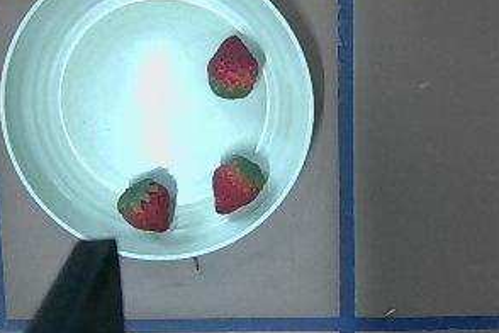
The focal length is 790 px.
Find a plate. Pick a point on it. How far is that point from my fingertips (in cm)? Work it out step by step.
Where the fingertips would meet: pixel (358, 255), depth ~ 15.9 cm
Plate: pixel (111, 106), depth ~ 51.7 cm
Forward = object depth - fingertip depth = 51.7 - 15.9 = 35.8 cm
Right of the fingertips ~ -13.5 cm
Down from the fingertips ~ -1.0 cm
Total distance = sqrt(forward**2 + right**2 + down**2) = sqrt(35.8**2 + (-13.5)**2 + (-1.0)**2) = 38.3 cm
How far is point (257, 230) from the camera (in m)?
0.532
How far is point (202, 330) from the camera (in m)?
0.542
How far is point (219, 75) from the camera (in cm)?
48.5
